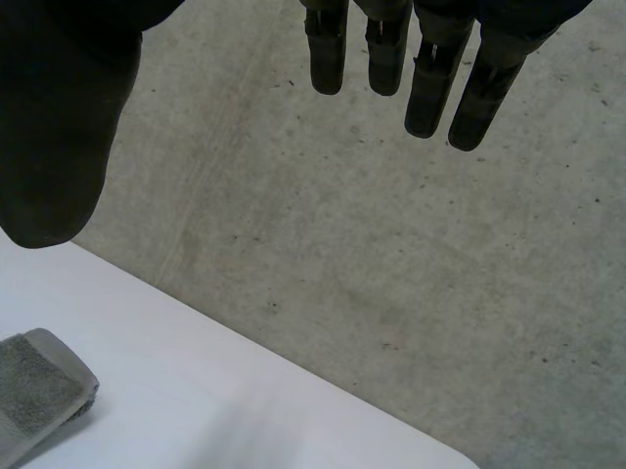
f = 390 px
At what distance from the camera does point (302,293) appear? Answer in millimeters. Seen from the camera, point (302,293) lies at a depth of 657 mm.
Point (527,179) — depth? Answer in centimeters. The depth of point (527,179) is 58.3 cm.
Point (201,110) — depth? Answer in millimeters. In camera coordinates, point (201,110) has a depth of 644 mm.
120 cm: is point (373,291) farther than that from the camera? no
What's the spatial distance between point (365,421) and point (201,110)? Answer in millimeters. Point (365,421) and point (201,110) sit about 575 mm from each other.
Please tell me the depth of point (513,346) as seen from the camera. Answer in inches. The estimated depth of point (513,346) from the camera is 24.3 in.
